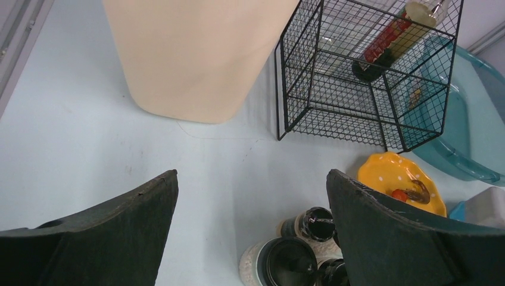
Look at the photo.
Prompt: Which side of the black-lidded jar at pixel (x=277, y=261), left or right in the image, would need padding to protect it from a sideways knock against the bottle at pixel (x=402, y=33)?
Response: right

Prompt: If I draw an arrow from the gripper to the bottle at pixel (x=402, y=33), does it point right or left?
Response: right

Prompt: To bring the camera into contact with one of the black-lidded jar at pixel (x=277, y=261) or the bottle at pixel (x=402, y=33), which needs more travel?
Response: the bottle

